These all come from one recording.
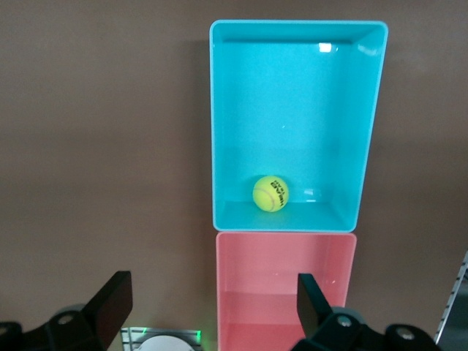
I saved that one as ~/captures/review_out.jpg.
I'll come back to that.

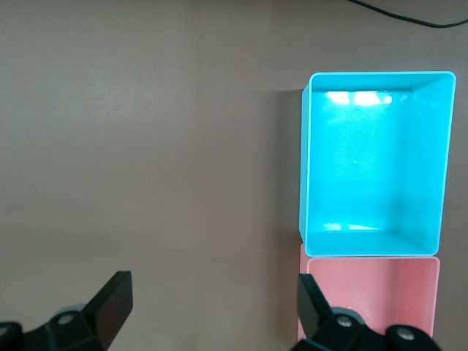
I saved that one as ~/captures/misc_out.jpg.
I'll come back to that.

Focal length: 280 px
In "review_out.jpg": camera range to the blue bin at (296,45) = 47.7cm
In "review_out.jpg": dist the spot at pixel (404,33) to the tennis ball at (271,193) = 34.5cm
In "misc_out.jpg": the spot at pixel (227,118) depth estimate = 57.3cm
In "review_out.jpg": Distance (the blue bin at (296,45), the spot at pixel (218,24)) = 15.6cm
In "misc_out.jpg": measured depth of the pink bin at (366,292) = 62.3cm
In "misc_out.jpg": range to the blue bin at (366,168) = 58.7cm
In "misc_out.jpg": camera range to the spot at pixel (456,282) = 61.4cm
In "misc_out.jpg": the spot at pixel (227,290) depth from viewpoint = 62.6cm
